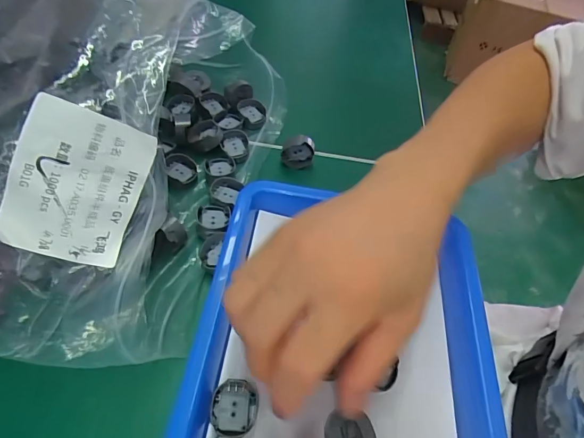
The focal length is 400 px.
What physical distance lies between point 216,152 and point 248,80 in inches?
4.00

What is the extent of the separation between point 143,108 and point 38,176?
61 millimetres

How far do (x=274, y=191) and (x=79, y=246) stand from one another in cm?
13.7

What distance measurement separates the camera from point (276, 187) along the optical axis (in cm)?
30.0

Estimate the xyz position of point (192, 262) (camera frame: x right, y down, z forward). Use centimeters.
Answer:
(-7.1, 3.1, 28.1)

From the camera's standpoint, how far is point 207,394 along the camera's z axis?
0.740 ft

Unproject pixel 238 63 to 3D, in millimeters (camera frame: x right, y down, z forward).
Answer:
(-51, -147, 375)

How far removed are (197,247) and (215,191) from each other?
50 millimetres

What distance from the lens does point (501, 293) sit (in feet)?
3.712

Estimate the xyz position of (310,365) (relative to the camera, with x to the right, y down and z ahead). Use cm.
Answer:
(0.8, 6.1, 16.5)

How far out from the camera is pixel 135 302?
24.9cm

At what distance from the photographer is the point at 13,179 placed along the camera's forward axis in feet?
0.634

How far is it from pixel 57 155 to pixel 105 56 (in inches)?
2.28

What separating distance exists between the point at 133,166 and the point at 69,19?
0.248 meters

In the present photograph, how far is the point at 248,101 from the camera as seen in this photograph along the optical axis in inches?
14.84

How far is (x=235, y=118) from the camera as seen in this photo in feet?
1.202

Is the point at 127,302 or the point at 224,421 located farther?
the point at 127,302

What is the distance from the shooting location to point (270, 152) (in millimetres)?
357

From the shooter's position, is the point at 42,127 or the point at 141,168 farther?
the point at 141,168

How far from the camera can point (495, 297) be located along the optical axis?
3.704ft

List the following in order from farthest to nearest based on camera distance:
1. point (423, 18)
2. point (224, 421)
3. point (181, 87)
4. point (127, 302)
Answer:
point (423, 18)
point (181, 87)
point (127, 302)
point (224, 421)

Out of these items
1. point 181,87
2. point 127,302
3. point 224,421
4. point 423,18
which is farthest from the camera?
point 423,18
